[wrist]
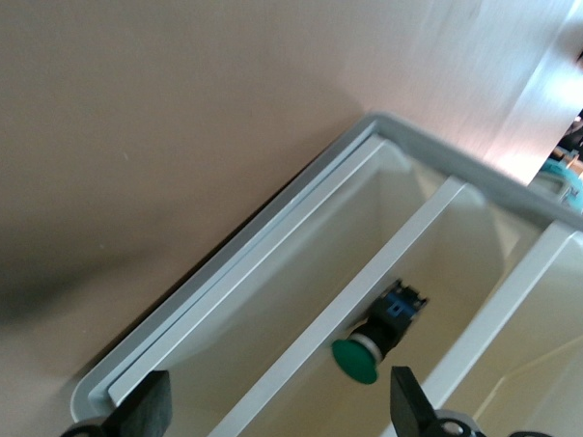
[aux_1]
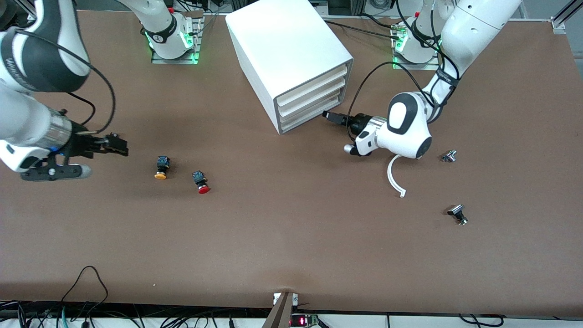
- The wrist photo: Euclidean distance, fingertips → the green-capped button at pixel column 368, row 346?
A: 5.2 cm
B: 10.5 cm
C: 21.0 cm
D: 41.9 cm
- B
